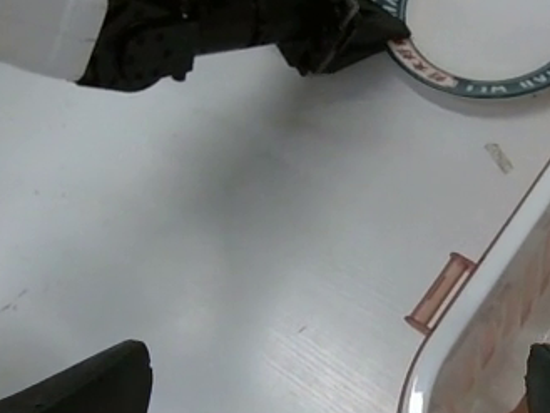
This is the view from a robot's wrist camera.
depth reading for the point at 52,300 (mm): 553
depth reading for the point at 492,275 (mm): 301
depth reading for the point at 303,363 (mm): 475
depth reading for the point at 59,360 (mm): 527
depth reading for the point at 50,154 (mm): 620
